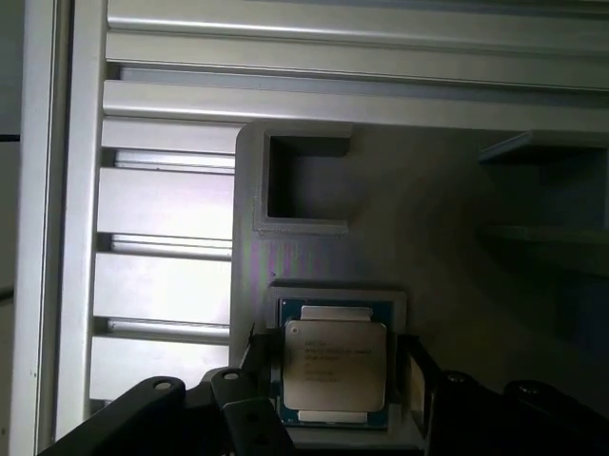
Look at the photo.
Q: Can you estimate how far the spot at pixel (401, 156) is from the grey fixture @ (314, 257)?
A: 5.9 cm.
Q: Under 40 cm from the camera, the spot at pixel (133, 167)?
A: Yes.
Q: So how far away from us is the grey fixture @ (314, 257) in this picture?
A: 16.6 cm.
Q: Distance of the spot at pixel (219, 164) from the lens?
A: 17.3 cm.
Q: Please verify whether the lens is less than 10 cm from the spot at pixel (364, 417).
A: No.
